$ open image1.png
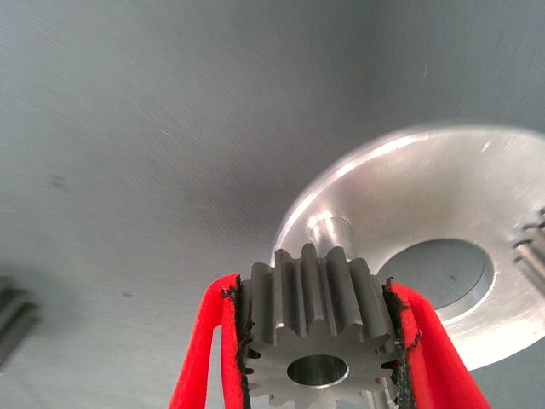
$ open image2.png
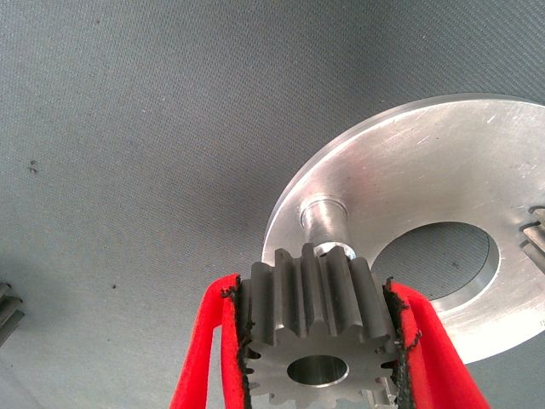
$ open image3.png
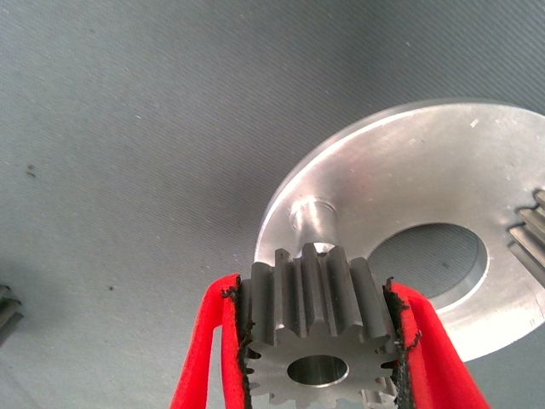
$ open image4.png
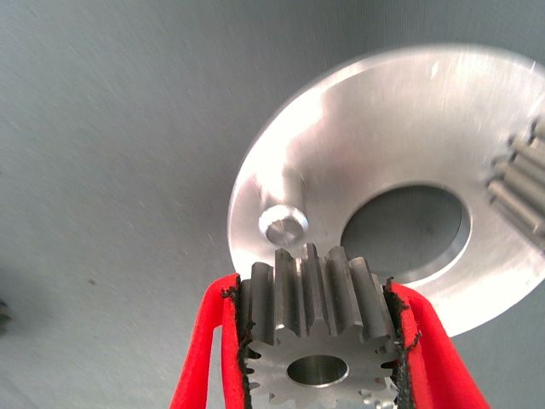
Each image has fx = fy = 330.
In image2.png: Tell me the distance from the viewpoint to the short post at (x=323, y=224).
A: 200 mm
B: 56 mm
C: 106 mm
C: 106 mm
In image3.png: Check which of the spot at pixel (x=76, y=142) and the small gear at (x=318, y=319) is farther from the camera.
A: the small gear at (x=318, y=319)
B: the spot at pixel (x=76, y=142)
B: the spot at pixel (x=76, y=142)
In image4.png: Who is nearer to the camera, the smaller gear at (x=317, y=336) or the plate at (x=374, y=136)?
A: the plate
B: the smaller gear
B: the smaller gear
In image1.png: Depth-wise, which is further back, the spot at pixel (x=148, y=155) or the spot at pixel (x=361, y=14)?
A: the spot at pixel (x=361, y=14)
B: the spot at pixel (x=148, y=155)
B: the spot at pixel (x=148, y=155)
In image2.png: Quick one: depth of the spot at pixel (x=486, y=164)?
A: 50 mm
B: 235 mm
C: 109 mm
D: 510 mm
C: 109 mm
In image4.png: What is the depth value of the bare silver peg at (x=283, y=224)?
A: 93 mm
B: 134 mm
A: 93 mm
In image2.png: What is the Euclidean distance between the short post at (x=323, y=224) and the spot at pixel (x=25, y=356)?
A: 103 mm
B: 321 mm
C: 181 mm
C: 181 mm
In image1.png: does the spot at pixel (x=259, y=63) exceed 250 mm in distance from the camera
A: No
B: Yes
A: No
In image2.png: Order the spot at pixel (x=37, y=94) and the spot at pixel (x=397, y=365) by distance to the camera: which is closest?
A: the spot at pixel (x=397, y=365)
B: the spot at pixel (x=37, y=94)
A: the spot at pixel (x=397, y=365)
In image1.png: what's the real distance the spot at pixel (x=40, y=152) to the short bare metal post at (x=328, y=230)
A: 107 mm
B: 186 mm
A: 107 mm
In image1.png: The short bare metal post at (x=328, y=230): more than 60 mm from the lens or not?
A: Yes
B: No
A: Yes
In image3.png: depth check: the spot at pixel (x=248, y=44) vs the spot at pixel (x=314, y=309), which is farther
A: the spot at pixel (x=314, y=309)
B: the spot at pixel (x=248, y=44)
B: the spot at pixel (x=248, y=44)
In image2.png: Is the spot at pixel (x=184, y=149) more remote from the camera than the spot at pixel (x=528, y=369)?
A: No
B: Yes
A: No
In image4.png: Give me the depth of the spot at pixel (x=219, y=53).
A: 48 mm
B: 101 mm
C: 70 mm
B: 101 mm
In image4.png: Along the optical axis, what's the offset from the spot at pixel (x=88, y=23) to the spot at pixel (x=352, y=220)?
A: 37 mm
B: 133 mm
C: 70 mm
A: 37 mm
